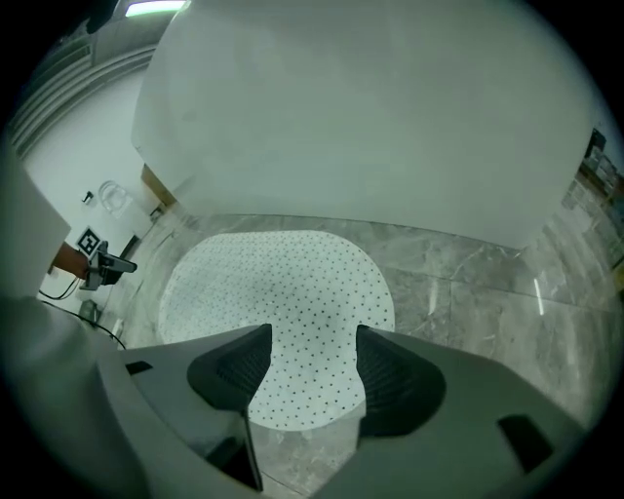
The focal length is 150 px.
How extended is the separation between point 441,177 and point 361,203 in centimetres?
15.6

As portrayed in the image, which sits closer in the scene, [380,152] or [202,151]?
[380,152]

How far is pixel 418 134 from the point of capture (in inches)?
5.98

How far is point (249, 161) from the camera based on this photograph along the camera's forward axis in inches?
12.12

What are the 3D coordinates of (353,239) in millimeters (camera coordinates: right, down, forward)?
(87, -30, 301)

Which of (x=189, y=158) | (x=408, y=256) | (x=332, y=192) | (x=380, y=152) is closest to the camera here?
(x=380, y=152)

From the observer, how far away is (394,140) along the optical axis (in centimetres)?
17.5

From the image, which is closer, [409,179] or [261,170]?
[409,179]

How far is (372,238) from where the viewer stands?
28.6 cm

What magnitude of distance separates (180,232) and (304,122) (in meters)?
0.822

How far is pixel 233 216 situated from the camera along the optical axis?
1.676 ft

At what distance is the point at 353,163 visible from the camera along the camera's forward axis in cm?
23.1

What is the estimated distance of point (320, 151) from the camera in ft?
0.777

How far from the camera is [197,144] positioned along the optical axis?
309 mm

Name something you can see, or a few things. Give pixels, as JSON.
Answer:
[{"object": "mat", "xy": [277, 291]}]

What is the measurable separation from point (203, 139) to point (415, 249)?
58.6 cm

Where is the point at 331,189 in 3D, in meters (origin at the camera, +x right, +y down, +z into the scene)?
(0.042, -0.135, 0.292)

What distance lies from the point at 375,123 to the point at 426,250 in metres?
0.232
